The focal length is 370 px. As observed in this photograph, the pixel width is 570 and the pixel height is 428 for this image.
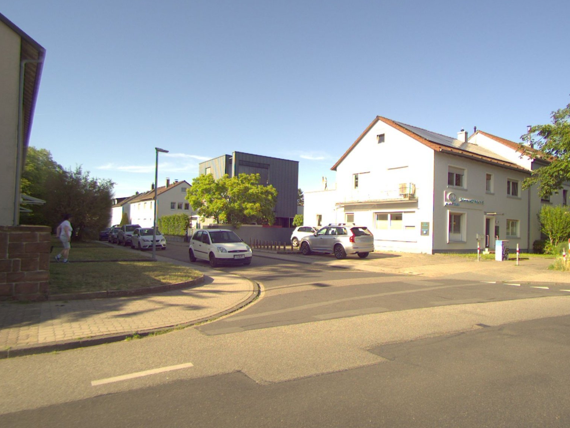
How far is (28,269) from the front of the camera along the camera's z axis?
6637mm

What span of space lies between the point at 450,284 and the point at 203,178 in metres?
24.7

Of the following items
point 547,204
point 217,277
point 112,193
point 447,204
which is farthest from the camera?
point 547,204

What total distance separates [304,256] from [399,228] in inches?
323

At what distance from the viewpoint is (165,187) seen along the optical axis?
64.0 m

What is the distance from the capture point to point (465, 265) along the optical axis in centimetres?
1599

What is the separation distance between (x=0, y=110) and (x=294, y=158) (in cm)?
3455

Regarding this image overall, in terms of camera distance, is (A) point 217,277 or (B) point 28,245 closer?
(B) point 28,245

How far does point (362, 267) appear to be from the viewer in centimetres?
1549

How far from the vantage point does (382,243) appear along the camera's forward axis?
25.1 m

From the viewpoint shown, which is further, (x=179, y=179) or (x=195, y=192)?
(x=179, y=179)

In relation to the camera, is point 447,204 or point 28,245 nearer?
point 28,245

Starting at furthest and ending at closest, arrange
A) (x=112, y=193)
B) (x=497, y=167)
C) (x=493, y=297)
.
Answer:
(x=497, y=167) → (x=112, y=193) → (x=493, y=297)

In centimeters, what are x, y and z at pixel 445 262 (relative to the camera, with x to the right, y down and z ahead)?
(727, 211, 1680)

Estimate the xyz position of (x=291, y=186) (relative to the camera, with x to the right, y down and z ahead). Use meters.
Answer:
(0.74, -3.18, 44.58)

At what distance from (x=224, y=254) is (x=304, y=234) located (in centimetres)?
836

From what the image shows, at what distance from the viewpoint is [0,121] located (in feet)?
38.9

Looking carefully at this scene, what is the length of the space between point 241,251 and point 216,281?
15.6ft

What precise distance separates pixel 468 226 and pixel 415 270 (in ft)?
41.4

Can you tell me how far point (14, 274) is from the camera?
6503mm

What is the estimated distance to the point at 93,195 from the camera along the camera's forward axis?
24.2 meters

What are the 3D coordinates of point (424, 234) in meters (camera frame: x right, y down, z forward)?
(8.47, 1.18, 22.47)

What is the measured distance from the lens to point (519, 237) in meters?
28.9
